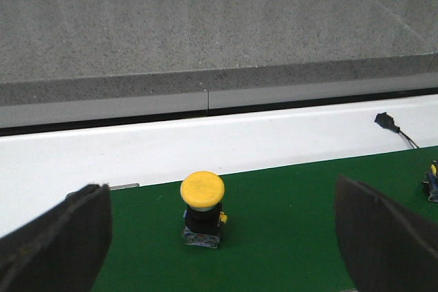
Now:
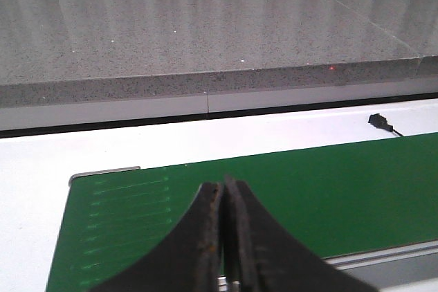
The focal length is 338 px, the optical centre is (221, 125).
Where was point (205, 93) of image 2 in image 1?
[205, 90]
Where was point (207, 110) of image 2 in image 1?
[208, 106]
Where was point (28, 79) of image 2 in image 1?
[17, 77]
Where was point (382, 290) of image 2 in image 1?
out of view
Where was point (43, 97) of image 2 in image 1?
[34, 96]
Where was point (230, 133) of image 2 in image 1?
[231, 133]
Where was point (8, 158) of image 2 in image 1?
[1, 160]
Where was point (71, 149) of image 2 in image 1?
[66, 150]
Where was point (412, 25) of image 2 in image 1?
[426, 11]
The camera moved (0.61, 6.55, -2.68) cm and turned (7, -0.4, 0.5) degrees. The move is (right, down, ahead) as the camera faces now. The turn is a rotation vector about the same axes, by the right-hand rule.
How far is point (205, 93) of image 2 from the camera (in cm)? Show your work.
Same point in image 1: (205, 90)
Lens distortion: small
Without the rotation = (205, 90) rotated by (-7, 0.4, -0.5) degrees = (207, 132)
Parallax in y = 132 - 93 = 39 px
Pixels from centre = 132 - 125 = 7 px
Depth = (focal length * move down - pixels from centre * move ahead) / parallax = (338 * 6.55 - 7 * (-2.68)) / 39 = (2213.9 - (-18.76)) / 39 = 2232.66 / 39 = 57.2 cm
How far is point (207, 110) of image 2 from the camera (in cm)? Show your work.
Same point in image 1: (208, 106)
Lens distortion: small
Without the rotation = (208, 106) rotated by (-7, 0.4, -0.5) degrees = (210, 147)
Parallax in y = 147 - 110 = 37 px
Pixels from centre = 147 - 125 = 22 px
Depth = (focal length * move down - pixels from centre * move ahead) / parallax = (338 * 6.55 - 22 * (-2.68)) / 37 = (2213.9 - (-58.96)) / 37 = 2272.86 / 37 = 61.4 cm
